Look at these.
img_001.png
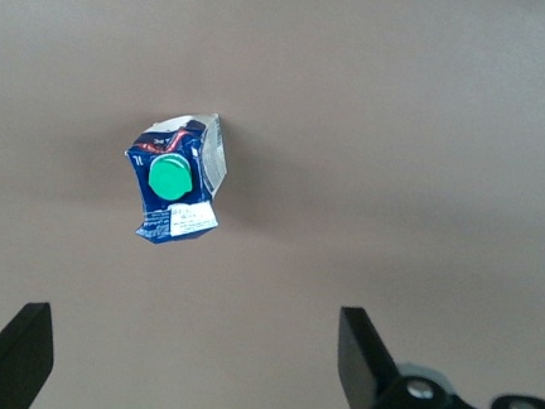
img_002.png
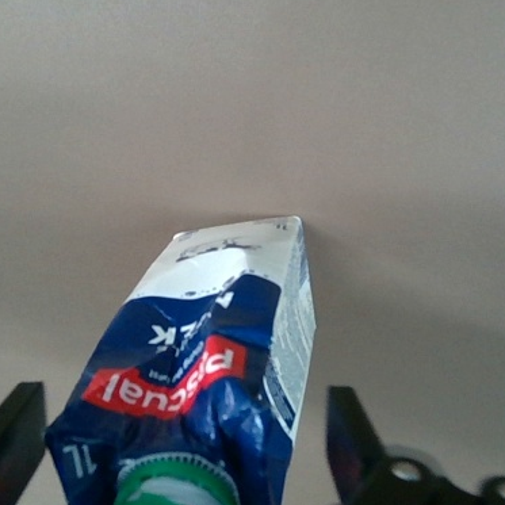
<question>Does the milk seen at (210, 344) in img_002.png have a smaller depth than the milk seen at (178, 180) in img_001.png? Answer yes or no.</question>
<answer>yes</answer>
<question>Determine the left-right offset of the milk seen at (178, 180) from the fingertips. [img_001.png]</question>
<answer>28 mm left</answer>
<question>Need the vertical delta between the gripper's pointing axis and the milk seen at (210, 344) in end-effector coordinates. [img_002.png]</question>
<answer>23 mm up</answer>
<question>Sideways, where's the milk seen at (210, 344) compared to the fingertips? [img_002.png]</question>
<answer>6 mm right</answer>
